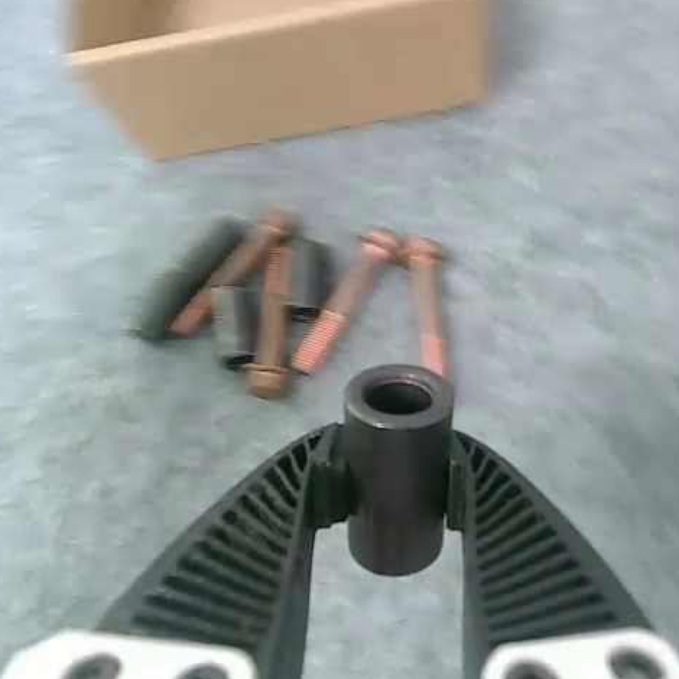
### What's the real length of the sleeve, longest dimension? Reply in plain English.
It measures roughly 4.2 cm.

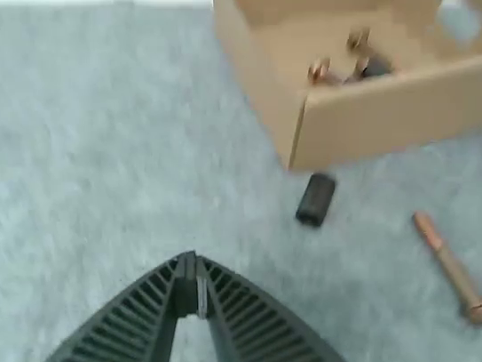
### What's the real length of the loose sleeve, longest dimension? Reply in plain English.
It measures roughly 3.7 cm.

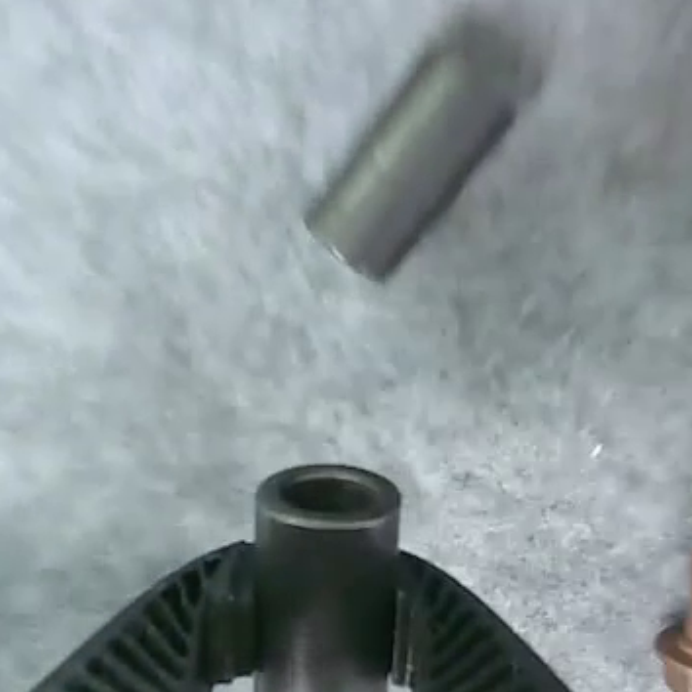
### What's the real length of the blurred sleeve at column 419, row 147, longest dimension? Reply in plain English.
It measures roughly 4.7 cm.

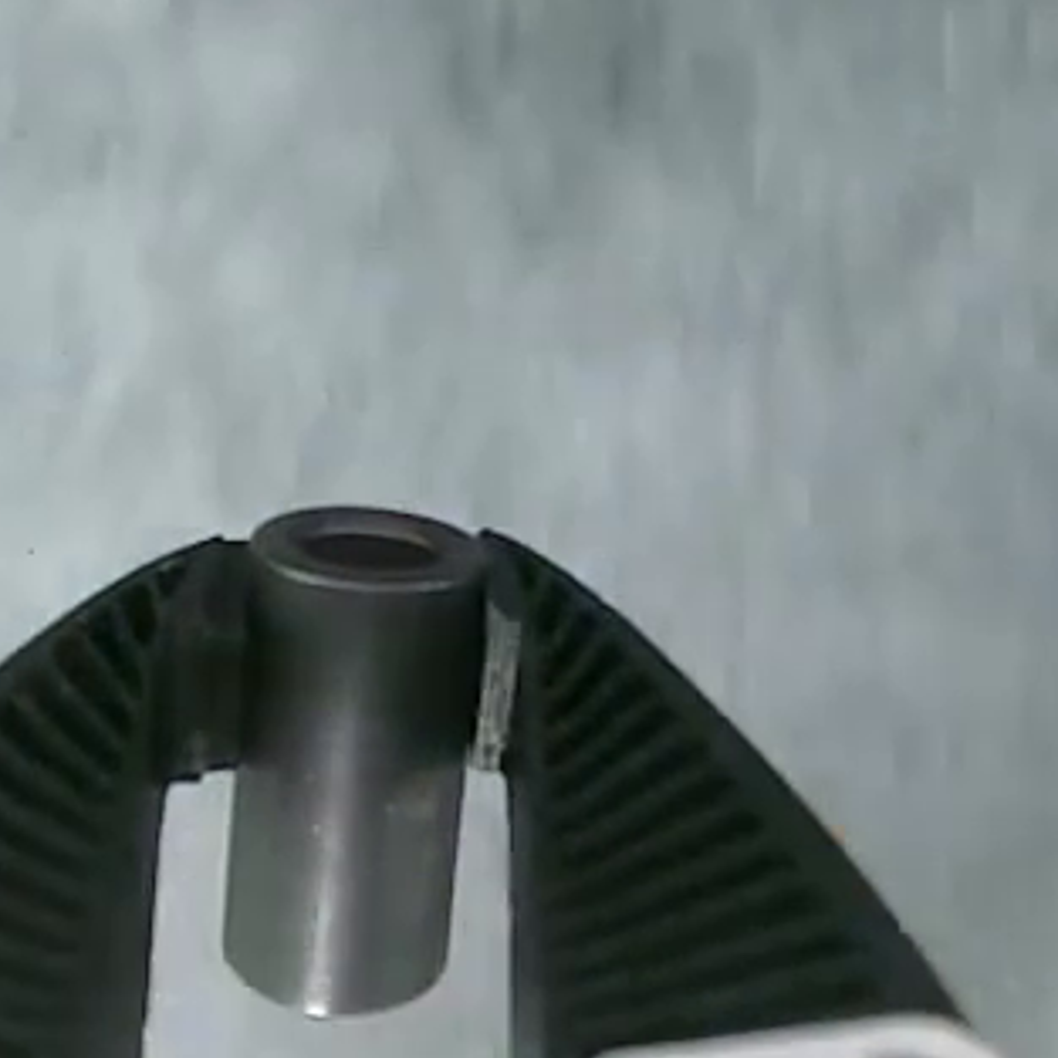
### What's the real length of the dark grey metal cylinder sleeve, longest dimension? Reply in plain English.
It measures roughly 4.0 cm.

